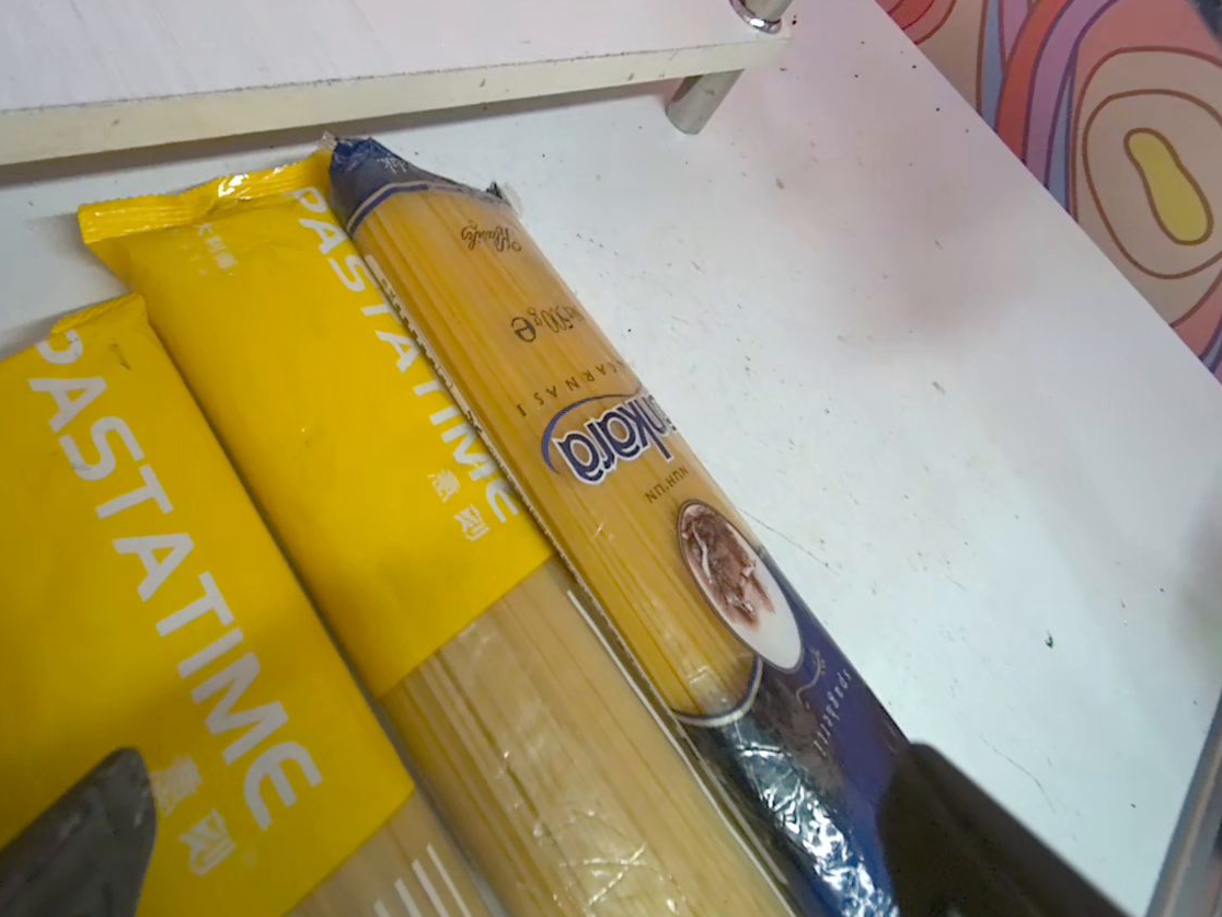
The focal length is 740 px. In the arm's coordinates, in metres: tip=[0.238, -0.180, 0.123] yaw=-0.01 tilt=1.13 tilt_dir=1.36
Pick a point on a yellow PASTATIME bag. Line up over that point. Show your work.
Yellow PASTATIME bag: at (79, 611)
Where the gripper would land: (344, 863)
Error right in the image ≈ -0.065 m
Error up in the image ≈ 0.042 m
Image right, in the arm's axes = (cos(yaw), sin(yaw)) = (cos(-0.01), sin(-0.01)) = (1.000, -0.010)
Image up, in the arm's axes = (-sin(yaw), cos(yaw)) = (0.010, 1.000)
Move = error right * image right + error up * image up = -0.065 * (1.000, -0.010) + 0.042 * (0.010, 1.000) = (-0.065, 0.043) m
New position = tip + move = (0.238, -0.180) + (-0.065, 0.043) = (0.173, -0.137) m
Length of the move = sqrt((-0.065)^2 + 0.043^2) = 0.078 m
Lined up already (within 0.02 m)? 0.078 >= 0.02, so no
